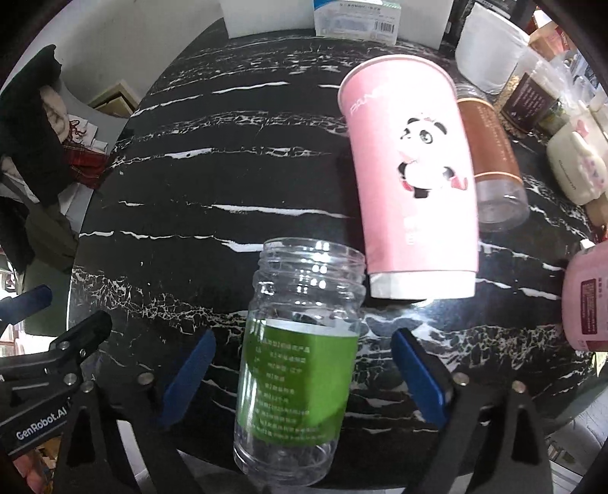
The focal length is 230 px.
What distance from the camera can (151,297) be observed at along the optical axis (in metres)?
0.165

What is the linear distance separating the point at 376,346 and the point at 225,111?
0.256m

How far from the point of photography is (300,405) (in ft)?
0.282

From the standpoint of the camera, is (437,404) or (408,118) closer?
(437,404)

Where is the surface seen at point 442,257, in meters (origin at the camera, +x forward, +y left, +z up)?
(0.089, -0.060, 0.002)

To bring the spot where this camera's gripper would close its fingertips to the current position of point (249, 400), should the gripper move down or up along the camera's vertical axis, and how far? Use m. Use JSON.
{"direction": "down", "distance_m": 0.027}

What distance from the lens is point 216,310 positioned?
0.516 ft

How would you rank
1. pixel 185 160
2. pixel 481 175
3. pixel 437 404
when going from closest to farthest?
pixel 437 404 → pixel 481 175 → pixel 185 160

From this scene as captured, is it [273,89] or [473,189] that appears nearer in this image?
[473,189]

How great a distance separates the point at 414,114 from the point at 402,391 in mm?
170

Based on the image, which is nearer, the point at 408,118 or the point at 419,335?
the point at 408,118

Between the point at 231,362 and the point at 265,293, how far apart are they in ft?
0.258

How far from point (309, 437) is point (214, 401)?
0.095 metres

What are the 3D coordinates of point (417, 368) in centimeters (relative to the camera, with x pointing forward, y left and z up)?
(8.2, -4.8, -4.4)

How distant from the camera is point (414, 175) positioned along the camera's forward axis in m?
0.091

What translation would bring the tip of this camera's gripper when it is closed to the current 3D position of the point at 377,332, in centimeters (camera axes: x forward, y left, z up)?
(1.5, -4.8, -1.0)

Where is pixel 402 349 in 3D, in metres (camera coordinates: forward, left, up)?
(0.099, -0.048, -0.042)

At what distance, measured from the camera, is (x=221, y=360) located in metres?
0.150

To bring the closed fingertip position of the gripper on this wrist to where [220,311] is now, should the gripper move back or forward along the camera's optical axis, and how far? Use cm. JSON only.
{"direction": "forward", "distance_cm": 2.8}

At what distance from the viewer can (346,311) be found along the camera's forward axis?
4.05 inches

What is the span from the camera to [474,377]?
0.421 feet

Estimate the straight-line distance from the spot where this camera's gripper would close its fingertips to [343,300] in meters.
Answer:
0.037

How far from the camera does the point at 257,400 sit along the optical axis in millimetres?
90

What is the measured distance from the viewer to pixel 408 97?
90mm

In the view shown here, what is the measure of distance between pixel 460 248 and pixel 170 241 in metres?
0.199

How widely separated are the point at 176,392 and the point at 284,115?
8.80 inches

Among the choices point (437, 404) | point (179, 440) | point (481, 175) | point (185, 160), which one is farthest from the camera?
point (185, 160)
